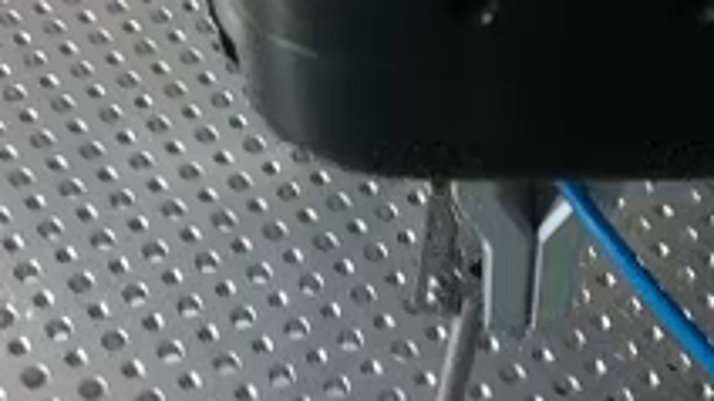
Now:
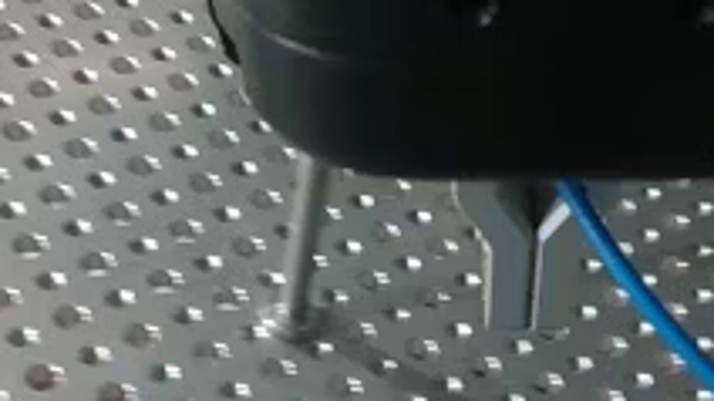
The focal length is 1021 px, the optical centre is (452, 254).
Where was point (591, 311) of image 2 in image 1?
out of view
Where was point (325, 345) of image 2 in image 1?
out of view
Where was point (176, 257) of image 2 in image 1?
out of view
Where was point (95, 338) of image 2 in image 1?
out of view
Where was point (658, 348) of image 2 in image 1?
out of view
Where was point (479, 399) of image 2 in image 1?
out of view
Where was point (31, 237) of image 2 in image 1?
out of view
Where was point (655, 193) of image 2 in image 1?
out of view
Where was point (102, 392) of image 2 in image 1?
out of view
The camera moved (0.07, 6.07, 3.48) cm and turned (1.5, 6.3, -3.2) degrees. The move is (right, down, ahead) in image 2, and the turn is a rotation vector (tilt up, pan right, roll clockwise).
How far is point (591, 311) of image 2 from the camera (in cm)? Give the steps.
Match in image 1: out of view, so can't triangulate
Estimated depth ~ 33.9 cm
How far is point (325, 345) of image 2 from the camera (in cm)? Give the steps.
Match in image 1: out of view, so can't triangulate
Estimated depth ~ 30.9 cm
